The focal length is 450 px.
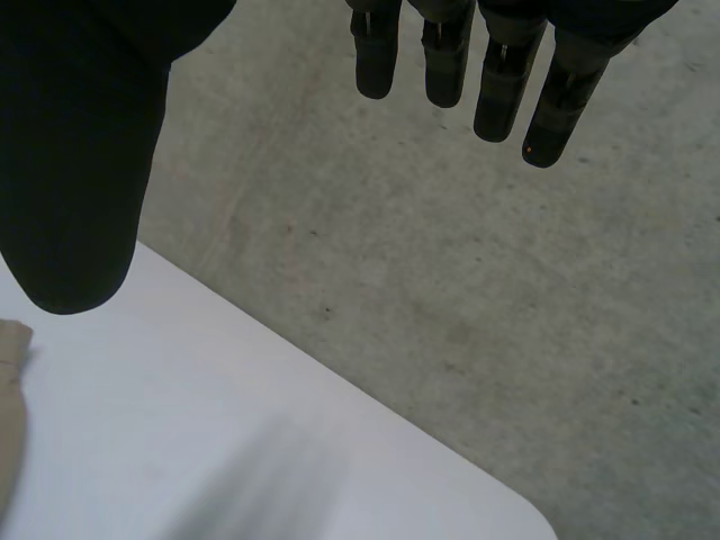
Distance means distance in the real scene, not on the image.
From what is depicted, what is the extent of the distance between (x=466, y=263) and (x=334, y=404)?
0.268 meters

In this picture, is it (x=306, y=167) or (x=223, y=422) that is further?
(x=306, y=167)

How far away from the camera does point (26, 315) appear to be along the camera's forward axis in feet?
1.472

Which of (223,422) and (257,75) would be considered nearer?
(223,422)

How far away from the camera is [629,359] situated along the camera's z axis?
60.0 cm

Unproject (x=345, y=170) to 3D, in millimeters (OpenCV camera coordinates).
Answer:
(-15, -139, 642)

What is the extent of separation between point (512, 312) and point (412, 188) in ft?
0.736

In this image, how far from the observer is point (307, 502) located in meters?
0.427

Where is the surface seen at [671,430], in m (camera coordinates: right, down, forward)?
(0.434, 0.226, 0.604)

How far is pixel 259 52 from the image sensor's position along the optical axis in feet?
2.107

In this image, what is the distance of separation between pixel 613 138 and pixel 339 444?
1.693 feet

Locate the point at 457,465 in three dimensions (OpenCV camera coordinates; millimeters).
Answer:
(145, 284, 631)

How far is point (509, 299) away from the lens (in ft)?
2.040

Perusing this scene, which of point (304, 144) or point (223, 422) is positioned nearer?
point (223, 422)

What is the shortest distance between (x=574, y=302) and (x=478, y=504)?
0.980 feet

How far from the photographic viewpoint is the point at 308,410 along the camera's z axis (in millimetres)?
566

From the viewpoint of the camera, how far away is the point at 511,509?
609 millimetres

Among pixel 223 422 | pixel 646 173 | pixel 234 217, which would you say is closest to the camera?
pixel 223 422

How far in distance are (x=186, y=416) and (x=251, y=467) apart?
82 millimetres

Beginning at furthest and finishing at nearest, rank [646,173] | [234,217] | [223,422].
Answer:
[234,217] → [646,173] → [223,422]

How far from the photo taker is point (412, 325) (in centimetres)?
65.6

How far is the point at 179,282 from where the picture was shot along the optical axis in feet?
2.208

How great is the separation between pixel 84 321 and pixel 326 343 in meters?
0.330
